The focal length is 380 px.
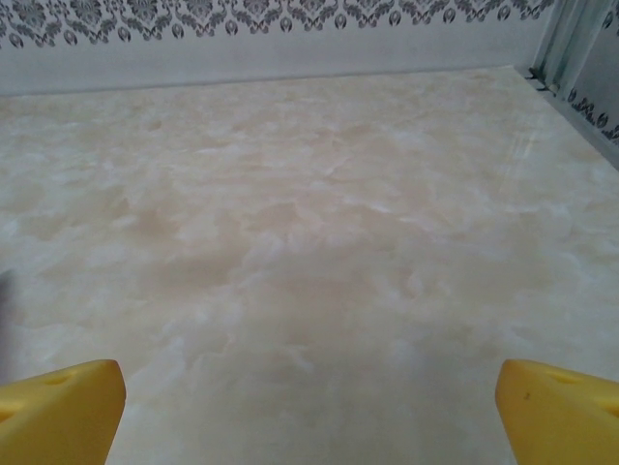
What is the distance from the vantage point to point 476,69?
449mm

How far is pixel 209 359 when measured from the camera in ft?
0.62

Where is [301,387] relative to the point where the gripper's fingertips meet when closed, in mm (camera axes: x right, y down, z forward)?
(-5, 35, 83)

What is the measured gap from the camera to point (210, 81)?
1.422 feet

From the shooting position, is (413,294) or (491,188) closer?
(413,294)

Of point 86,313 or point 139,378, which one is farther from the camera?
point 86,313

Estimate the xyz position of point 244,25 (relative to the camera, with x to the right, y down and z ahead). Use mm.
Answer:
(-72, -231, 413)

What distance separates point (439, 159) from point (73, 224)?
10.76 inches

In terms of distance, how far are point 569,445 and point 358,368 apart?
0.382ft

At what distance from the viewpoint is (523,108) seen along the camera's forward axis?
34.8 cm

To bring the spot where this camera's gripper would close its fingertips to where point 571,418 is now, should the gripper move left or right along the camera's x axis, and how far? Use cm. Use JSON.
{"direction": "right", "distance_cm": 4.8}

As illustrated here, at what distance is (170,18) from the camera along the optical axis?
40.7cm

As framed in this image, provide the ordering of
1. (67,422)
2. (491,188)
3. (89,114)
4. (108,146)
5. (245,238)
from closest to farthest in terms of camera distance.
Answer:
(67,422)
(245,238)
(491,188)
(108,146)
(89,114)

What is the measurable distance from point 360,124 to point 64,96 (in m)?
0.32

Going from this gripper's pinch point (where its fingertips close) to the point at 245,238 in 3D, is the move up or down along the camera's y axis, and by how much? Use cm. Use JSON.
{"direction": "up", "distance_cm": 3.4}

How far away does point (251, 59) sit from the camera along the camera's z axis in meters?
0.43

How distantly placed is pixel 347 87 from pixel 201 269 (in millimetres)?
260

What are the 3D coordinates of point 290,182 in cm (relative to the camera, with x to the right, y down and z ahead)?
(-1.4, -4.0, 28.5)

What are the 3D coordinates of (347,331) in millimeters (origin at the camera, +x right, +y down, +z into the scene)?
(20, 49, 196)

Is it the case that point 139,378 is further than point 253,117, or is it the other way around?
point 253,117

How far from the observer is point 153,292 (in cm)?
21.9

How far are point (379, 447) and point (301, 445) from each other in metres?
0.03

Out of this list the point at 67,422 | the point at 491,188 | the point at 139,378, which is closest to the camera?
the point at 67,422

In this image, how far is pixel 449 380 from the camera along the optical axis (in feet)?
0.58

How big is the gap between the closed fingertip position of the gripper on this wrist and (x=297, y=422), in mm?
86

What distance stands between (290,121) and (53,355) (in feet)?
0.83

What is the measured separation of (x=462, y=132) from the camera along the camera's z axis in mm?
324
